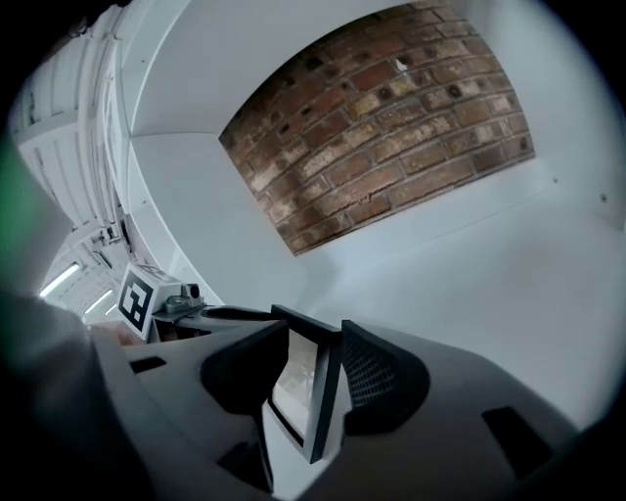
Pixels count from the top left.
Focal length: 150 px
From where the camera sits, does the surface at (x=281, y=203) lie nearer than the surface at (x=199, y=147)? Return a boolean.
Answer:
False
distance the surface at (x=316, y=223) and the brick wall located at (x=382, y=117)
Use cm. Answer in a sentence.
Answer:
The distance separating the surface at (x=316, y=223) and the brick wall located at (x=382, y=117) is roughly 33.6 cm.
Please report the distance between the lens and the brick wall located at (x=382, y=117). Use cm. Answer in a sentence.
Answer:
From the lens, the brick wall located at (x=382, y=117) is about 26.1 cm away.
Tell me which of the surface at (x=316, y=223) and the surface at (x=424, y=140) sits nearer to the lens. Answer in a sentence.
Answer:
Out of the surface at (x=316, y=223) and the surface at (x=424, y=140), closest to the camera is the surface at (x=424, y=140).
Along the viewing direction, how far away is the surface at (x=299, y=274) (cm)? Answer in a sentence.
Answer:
The surface at (x=299, y=274) has a depth from the camera of 41.3 cm.
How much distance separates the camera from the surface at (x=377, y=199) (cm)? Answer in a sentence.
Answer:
The surface at (x=377, y=199) sits 36.1 cm from the camera.
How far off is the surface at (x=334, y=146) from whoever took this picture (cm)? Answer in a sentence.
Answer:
In camera coordinates, the surface at (x=334, y=146) has a depth of 32.9 cm.
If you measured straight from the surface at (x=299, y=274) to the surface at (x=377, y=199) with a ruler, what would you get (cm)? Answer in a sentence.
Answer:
A straight line from the surface at (x=299, y=274) to the surface at (x=377, y=199) would be 29.5 cm long.
